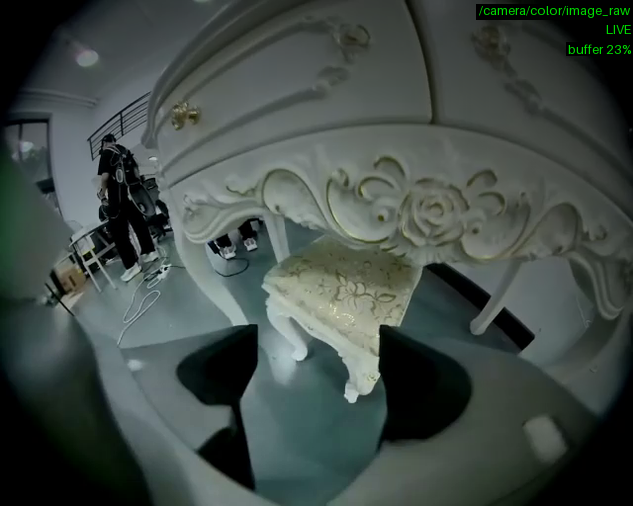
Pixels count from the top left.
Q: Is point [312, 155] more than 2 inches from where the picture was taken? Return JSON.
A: {"answer": true}
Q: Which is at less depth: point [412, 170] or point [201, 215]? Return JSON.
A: {"answer": "point [412, 170]"}
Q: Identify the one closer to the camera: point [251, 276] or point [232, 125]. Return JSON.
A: {"answer": "point [232, 125]"}
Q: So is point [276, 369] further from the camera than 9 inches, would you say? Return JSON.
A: {"answer": true}
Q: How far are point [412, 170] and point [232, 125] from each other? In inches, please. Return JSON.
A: {"answer_in": 5.5}
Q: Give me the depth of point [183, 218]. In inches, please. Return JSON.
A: {"answer_in": 7.0}
